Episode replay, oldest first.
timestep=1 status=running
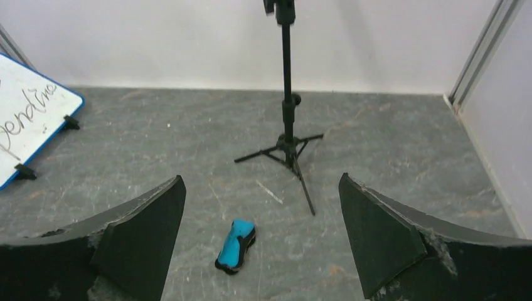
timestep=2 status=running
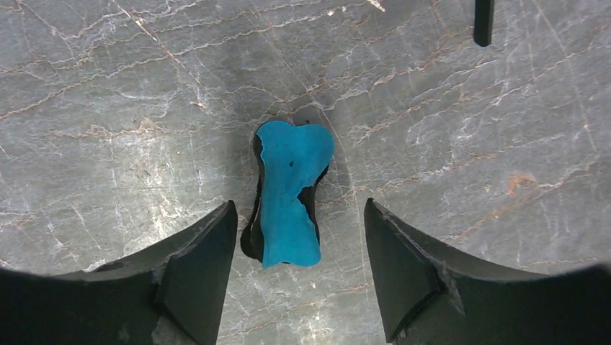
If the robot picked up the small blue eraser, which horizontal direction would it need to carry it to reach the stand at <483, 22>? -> Right.
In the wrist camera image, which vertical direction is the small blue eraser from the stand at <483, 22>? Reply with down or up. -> Down.
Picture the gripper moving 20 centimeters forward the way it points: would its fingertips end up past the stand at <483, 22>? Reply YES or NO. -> YES.
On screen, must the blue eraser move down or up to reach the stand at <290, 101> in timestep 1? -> Up.
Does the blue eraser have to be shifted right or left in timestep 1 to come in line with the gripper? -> Right.
